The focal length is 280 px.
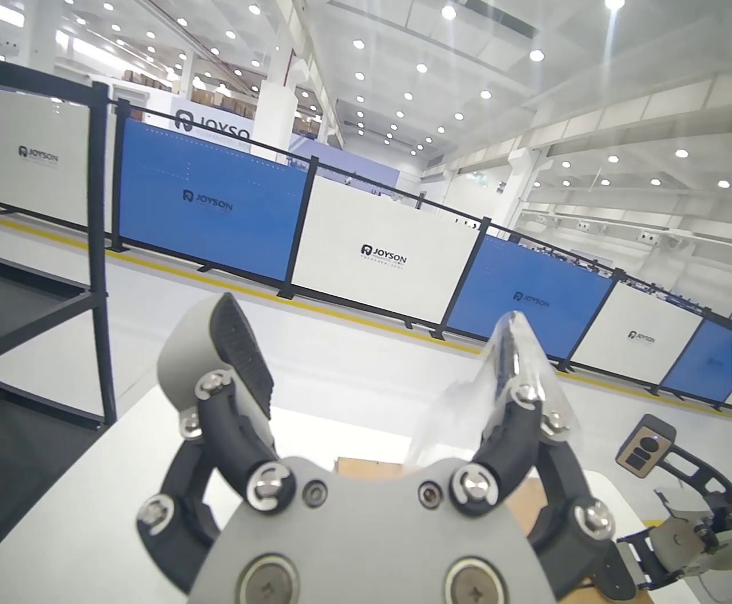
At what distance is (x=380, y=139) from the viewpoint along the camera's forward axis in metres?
5.83

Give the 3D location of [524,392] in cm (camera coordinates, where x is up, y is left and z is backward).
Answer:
(-2.8, -4.8, -8.5)

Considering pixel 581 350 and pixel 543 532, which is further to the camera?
pixel 581 350

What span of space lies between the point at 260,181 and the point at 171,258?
44.50 inches

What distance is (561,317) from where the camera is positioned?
8.870ft

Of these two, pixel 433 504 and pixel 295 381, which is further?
pixel 295 381

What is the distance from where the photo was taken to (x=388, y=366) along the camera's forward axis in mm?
1992

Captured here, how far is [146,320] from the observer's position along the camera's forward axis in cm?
157.1

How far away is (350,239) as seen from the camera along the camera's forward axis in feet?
7.62

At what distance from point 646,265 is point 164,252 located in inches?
259.51

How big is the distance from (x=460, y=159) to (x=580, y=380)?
4894 millimetres

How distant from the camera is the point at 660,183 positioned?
4.23m

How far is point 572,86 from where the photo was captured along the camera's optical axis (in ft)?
13.21

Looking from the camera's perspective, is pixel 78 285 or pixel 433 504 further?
pixel 78 285

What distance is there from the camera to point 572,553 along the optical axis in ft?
0.18

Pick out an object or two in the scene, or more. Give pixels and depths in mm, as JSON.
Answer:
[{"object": "box", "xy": [366, 467], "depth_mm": 285}]

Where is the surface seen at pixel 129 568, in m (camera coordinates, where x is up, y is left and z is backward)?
(-0.284, 0.260, -0.256)

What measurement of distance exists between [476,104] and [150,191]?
17.360 ft
